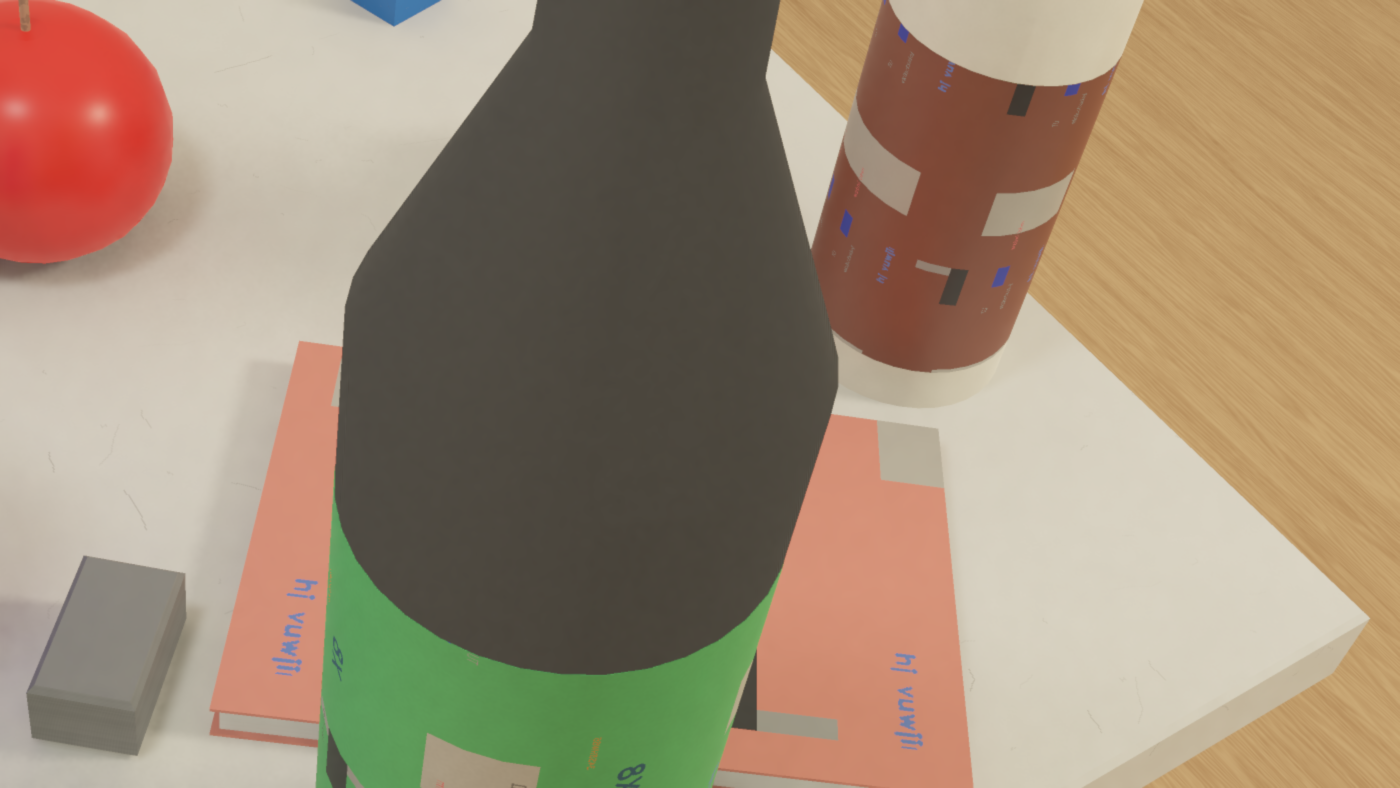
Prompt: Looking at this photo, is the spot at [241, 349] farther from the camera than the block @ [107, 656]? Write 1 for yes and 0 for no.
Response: 1

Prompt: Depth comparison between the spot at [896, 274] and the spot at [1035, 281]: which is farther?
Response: spot at [1035, 281]

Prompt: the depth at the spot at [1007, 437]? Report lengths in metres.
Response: 0.562

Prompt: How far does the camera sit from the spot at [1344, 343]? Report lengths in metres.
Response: 1.817

